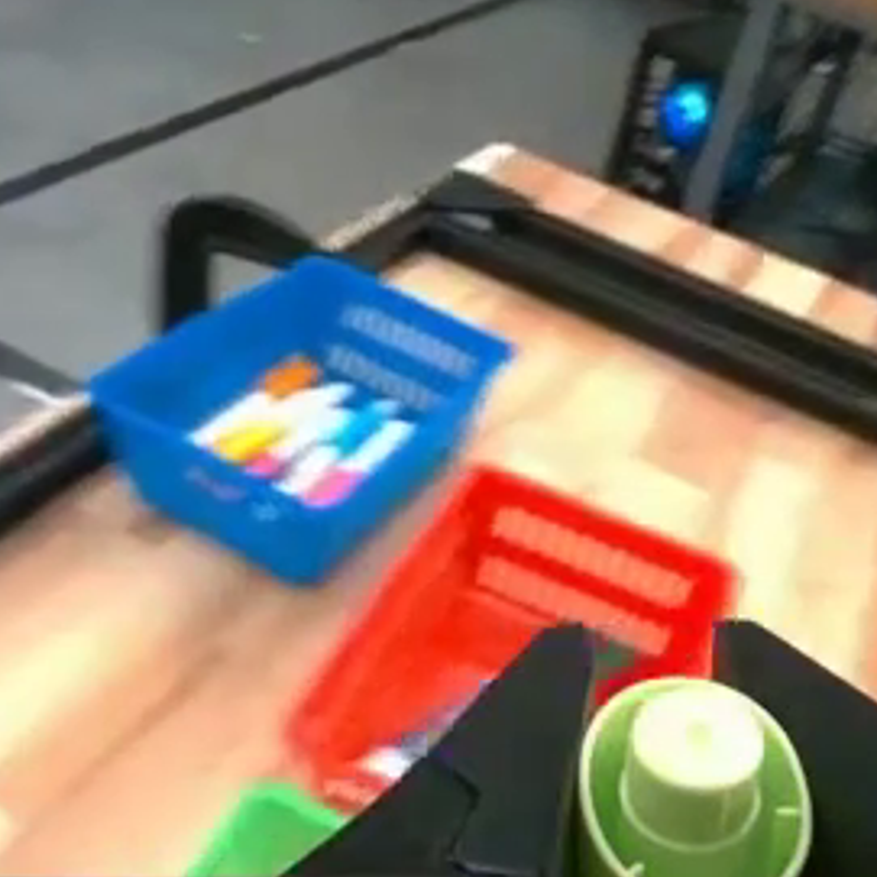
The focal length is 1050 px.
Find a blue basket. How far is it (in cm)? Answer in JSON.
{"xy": [321, 312], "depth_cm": 50.6}
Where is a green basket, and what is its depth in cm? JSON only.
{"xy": [279, 823], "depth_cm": 28.4}
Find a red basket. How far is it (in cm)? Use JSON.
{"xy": [525, 564], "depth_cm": 42.3}
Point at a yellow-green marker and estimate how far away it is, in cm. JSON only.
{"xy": [697, 823], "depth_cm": 7.0}
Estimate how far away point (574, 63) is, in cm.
360.6
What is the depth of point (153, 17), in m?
3.122
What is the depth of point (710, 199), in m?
1.966
